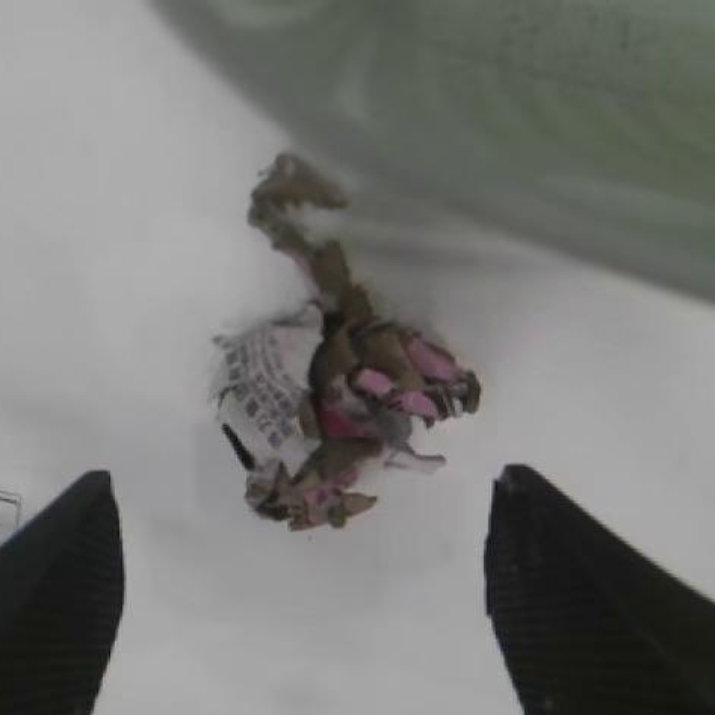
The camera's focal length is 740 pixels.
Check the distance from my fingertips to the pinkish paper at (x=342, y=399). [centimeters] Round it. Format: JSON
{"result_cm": 2}
